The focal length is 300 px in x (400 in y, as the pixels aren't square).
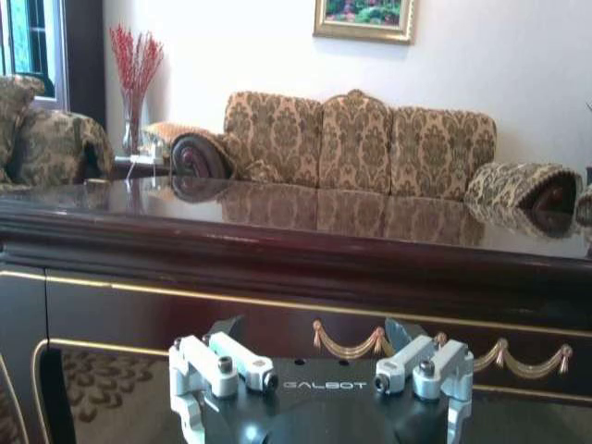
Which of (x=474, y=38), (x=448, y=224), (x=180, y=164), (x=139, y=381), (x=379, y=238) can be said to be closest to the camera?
(x=379, y=238)

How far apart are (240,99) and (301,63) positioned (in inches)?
24.02

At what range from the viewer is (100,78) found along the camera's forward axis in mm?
2573

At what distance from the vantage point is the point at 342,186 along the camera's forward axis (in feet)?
6.517

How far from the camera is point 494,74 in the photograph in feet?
8.081

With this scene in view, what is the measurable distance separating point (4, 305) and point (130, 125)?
217.6 centimetres

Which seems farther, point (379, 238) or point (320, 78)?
point (320, 78)

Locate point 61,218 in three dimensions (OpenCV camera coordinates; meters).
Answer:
(-0.413, -0.006, 0.517)

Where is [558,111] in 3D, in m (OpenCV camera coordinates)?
(2.127, -0.692, 2.461)

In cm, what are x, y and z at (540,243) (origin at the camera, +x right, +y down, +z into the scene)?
(46.8, 2.9, 58.0)

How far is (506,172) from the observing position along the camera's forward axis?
1867 mm

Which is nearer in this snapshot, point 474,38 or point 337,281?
point 337,281

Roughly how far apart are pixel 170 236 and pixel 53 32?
2544mm

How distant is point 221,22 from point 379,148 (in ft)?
5.093

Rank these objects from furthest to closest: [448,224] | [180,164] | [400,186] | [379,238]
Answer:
[400,186]
[180,164]
[448,224]
[379,238]

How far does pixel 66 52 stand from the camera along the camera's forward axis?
2.221m

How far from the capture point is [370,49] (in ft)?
8.204

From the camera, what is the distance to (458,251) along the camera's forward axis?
508 millimetres

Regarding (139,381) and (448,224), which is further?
(139,381)

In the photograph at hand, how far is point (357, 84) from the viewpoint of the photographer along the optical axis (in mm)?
2533

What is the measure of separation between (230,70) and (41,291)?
7.487ft

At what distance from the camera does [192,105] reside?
103.29 inches

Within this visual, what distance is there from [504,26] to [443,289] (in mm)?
2691
